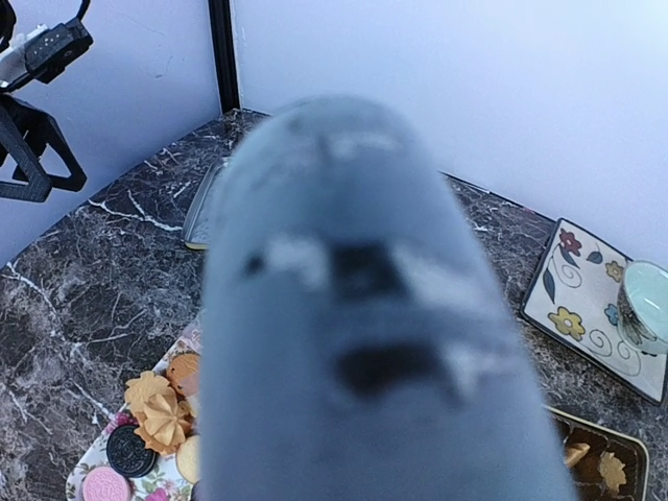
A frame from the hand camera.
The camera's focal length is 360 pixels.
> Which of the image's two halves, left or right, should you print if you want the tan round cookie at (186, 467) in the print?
Left
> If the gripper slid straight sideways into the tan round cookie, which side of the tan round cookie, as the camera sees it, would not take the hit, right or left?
Left
